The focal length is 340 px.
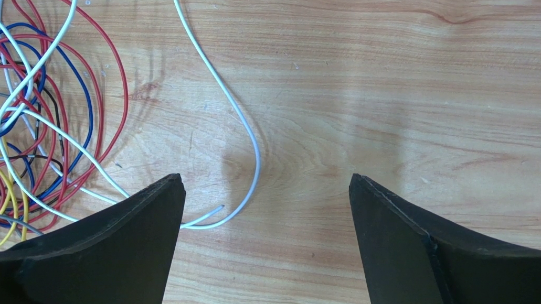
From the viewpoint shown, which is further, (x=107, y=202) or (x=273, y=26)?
(x=107, y=202)

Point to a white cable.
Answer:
(237, 110)

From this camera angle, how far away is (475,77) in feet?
0.515

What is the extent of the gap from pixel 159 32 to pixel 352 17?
0.334ft

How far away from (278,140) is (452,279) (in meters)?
0.117

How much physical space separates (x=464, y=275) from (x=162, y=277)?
0.098 meters

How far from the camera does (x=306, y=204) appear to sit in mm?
177

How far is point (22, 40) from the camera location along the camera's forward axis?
196 mm

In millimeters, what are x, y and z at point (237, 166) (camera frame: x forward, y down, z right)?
(181, 8, -18)

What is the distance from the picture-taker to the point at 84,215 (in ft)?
0.659

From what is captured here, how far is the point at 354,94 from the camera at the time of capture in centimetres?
16.7

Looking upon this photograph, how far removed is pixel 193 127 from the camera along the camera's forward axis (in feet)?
0.601

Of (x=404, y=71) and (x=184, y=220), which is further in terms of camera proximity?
(x=184, y=220)

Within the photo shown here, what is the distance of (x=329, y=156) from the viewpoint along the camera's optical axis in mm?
173

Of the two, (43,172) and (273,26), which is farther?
(43,172)

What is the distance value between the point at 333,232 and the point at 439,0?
0.405 ft

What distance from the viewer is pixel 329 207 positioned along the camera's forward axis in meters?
0.175

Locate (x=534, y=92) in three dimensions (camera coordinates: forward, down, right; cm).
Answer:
(15.3, -2.7, 12.1)
